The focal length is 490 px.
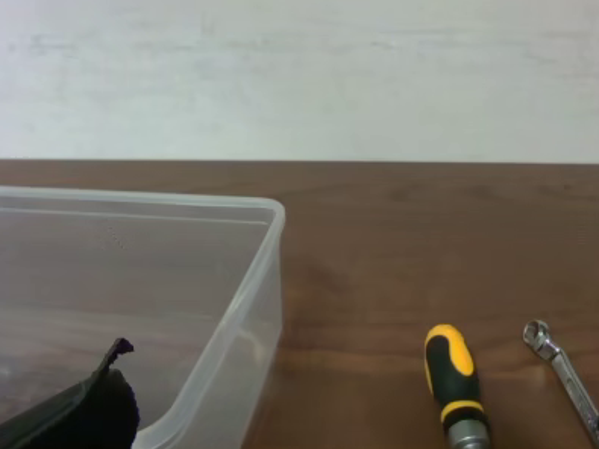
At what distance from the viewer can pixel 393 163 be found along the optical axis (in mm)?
597

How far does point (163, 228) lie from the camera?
308 millimetres

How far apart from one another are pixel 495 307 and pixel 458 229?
0.376ft

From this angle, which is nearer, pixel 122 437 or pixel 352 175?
pixel 122 437

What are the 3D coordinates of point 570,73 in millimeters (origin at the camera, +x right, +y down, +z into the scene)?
(304, -170, 516)

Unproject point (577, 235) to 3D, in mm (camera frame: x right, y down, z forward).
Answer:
(260, 10, 431)

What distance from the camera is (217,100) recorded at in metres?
0.611

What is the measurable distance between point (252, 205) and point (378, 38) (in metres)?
0.334

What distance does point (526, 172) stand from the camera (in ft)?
1.809

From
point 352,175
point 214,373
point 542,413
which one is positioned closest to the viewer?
point 214,373

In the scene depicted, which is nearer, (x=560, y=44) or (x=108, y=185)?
(x=560, y=44)

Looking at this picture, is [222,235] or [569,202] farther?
[569,202]

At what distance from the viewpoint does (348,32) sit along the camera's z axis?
0.542m

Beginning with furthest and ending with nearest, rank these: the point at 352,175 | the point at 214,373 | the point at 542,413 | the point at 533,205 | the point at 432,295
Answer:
the point at 352,175 > the point at 533,205 > the point at 432,295 > the point at 542,413 > the point at 214,373

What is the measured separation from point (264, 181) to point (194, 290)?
0.267m

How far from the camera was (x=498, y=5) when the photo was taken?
0.498m

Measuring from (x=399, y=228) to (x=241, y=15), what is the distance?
29.5 cm

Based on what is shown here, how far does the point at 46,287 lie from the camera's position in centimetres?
35.6

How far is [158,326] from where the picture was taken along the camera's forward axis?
370 mm

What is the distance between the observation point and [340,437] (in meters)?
0.278

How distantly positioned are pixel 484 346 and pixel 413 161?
319mm

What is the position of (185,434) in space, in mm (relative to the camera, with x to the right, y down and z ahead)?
(-40, 75, 182)

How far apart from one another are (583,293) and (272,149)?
0.400 metres
